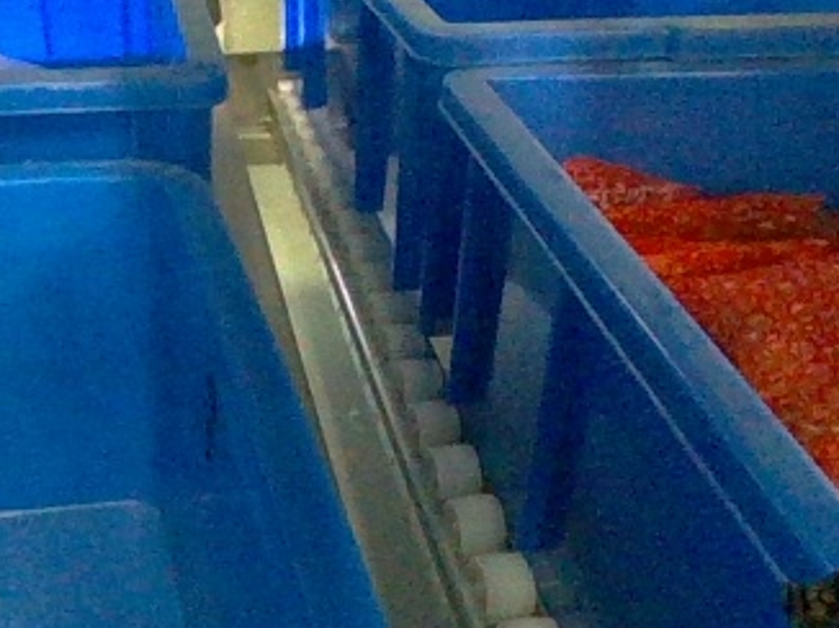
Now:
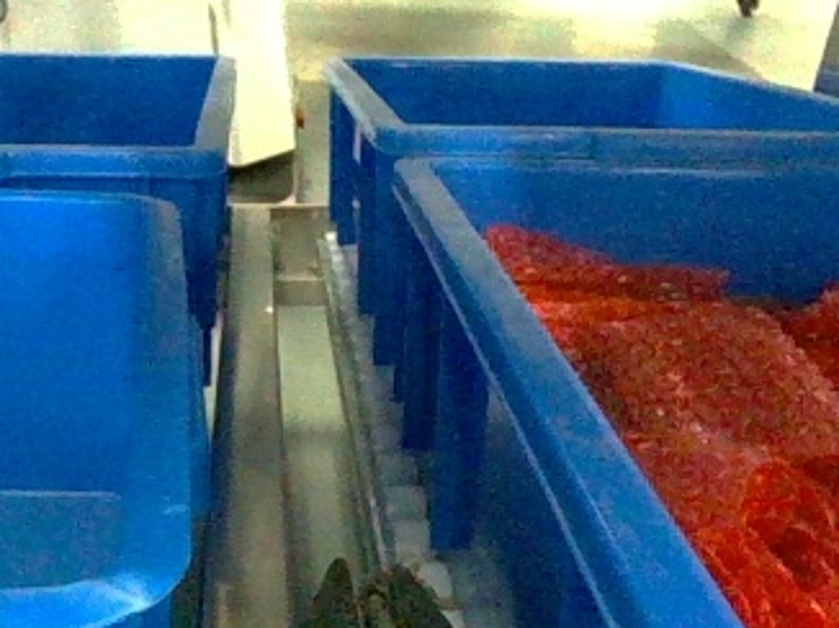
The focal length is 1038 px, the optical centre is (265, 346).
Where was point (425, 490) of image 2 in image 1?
[475, 451]
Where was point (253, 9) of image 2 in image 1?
out of view
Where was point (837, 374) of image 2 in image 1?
out of view
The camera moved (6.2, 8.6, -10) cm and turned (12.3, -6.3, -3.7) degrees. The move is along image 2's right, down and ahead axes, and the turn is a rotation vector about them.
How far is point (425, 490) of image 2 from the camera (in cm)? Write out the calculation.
Match in image 1: (475, 451)
Lens distortion: small
Without the rotation = (475, 451) rotated by (-12.3, 6.3, 3.7) degrees = (595, 710)
Disparity in y = 710 - 490 = 220 px
Pixels from centre = 710 - 346 = 364 px
Depth = (focal length × move down - pixels from centre × move ahead) / disparity = (1038 × 8.6 - 364 × (-10)) / 220 = (8926.8 - (-3640)) / 220 = 12566.8 / 220 = 57.1 cm
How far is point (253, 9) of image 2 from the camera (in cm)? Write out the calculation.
Match in image 1: out of view, so can't triangulate
Depth ≈ 138.7 cm
